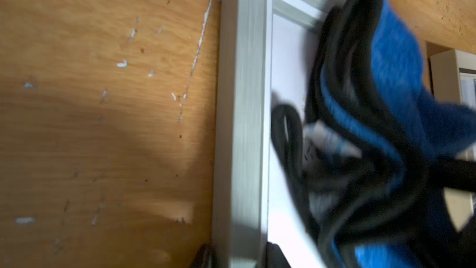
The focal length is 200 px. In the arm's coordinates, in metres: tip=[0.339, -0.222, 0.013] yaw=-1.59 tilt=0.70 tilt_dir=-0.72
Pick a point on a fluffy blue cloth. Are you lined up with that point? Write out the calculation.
Fluffy blue cloth: pixel (443, 128)
Going straight down, the gripper lands at: (234, 251)
Offset right in the image ≈ 0.102 m
Offset up in the image ≈ 0.057 m
Image right, in the arm's axes = (cos(yaw), sin(yaw)) = (cos(-1.59), sin(-1.59)) = (-0.019, -1.000)
Image up, in the arm's axes = (-sin(yaw), cos(yaw)) = (1.000, -0.019)
Move = offset right × image right + offset up × image up = 0.102 × (-0.019, -1.000) + 0.057 × (1.000, -0.019) = (0.055, -0.103) m
Goal = tip + move = (0.339, -0.222) + (0.055, -0.103) = (0.394, -0.325) m
Distance to move = √(0.055² + (-0.103)²) = 0.117 m
Lined up (within 0.02 m)? 0.117 ≥ 0.02, so no
